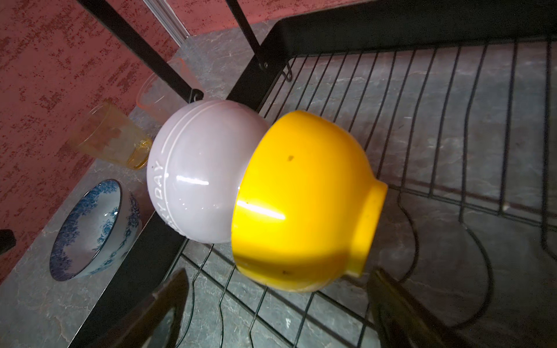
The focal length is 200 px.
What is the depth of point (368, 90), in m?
0.222
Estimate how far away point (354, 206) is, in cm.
9.1
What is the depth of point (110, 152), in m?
0.306
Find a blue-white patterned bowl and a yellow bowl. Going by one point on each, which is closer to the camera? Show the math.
Blue-white patterned bowl: pixel (101, 226), depth: about 29.4 cm
Yellow bowl: pixel (310, 199), depth: about 8.6 cm
Depths: 8.6 < 29.4
Closer: yellow bowl
